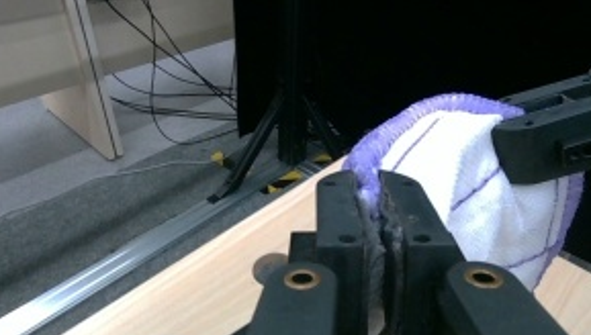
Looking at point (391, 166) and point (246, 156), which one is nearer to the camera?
point (391, 166)

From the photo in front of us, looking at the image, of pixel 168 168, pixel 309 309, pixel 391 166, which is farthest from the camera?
pixel 168 168

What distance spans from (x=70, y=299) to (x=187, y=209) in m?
0.422

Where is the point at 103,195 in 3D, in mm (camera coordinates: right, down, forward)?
(-629, 92, 1508)

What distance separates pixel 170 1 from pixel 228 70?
71.9 cm

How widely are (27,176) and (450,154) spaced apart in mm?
1724

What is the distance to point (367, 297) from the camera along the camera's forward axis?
0.258 ft

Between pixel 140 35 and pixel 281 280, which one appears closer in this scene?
pixel 281 280

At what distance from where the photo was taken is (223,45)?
2.447 meters

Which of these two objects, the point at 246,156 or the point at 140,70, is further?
the point at 140,70

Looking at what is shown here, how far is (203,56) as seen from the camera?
93.11 inches

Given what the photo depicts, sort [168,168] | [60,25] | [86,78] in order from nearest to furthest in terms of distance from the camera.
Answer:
[60,25]
[86,78]
[168,168]

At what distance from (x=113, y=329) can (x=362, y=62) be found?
3.446 feet

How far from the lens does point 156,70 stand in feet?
7.173

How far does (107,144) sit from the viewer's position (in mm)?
1632

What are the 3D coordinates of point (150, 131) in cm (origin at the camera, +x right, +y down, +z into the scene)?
(-57.4, -14.2, 182.0)

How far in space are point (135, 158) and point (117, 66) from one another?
340 millimetres

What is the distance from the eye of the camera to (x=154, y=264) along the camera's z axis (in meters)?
1.277

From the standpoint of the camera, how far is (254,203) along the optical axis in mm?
1494

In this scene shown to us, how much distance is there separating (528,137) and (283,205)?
448mm

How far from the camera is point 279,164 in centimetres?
164.9

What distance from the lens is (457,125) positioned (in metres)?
0.146

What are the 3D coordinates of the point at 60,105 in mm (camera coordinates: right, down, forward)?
(-904, -240, 1786)
